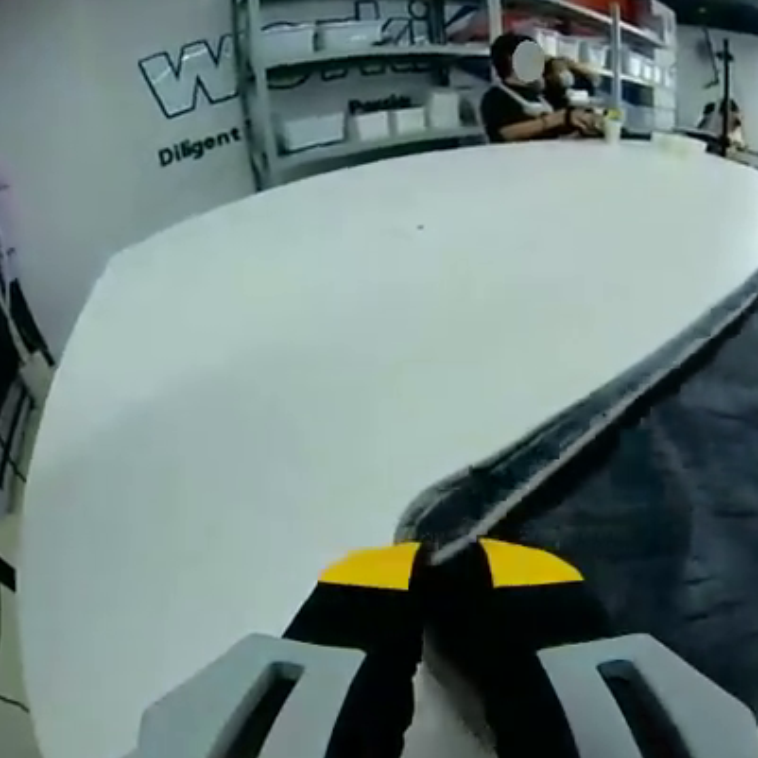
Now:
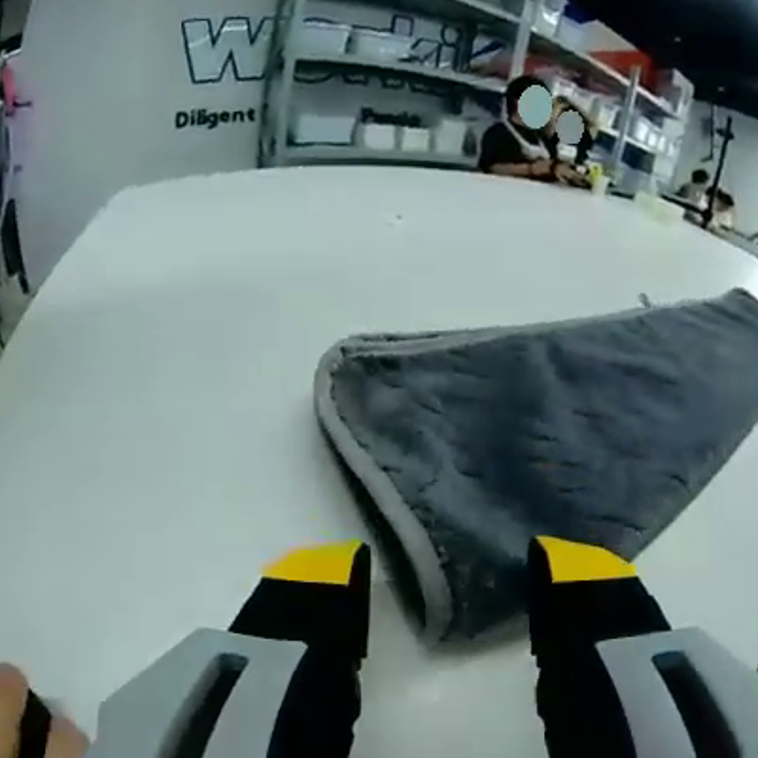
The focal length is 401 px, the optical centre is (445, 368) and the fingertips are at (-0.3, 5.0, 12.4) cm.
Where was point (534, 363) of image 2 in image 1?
[658, 453]
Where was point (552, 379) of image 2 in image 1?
[681, 469]
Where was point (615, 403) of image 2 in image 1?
[749, 476]
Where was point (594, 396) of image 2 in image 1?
[727, 475]
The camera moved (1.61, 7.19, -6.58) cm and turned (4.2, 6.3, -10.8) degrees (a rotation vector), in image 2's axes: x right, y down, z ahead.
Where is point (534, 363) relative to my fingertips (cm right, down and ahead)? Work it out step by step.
In image 1: (658, 453)
Lens distortion: large, but it has little effect on this depth
Without the rotation = (658, 453) rotated by (-4.2, -6.3, 10.8) degrees = (587, 513)
Shift in y = 513 − 363 = 150 px
Pixels from centre = 513 − 368 = 145 px
Depth = (focal length × move down − pixels from centre × move ahead) ÷ shift = (401 × 7.19 − 145 × (-6.58)) ÷ 150 = (2883.19 − (-954.1)) ÷ 150 = 3837.29 ÷ 150 = 25.6 cm
Right of the camera = (x − centre x) × depth ÷ focal length = (534 − 445) × 25.6 ÷ 401 = 5.7 cm
Down from the camera = (y − centre y) × depth ÷ focal length = (363 − 368) × 25.6 ÷ 401 = -0.3 cm
Offset = (right, down, depth) − fingertips = (5.7, -0.3, 25.6) − (-0.3, 5.0, 12.4) = (6.0, -5.3, 13.2) cm
Is that point where the fingertips would close? no
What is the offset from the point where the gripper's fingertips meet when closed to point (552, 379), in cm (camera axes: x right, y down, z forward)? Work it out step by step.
In image 1: (681, 469)
Lens distortion: too large to triangulate
Depth ≈ 23.7 cm
Right of the camera ≈ 6.5 cm
Down from the camera ≈ 0.6 cm
Offset = (right, down, depth) − fingertips = (6.5, 0.6, 23.7) − (-0.3, 5.0, 12.4) = (6.8, -4.4, 11.3) cm
Is that point where the fingertips would close? no
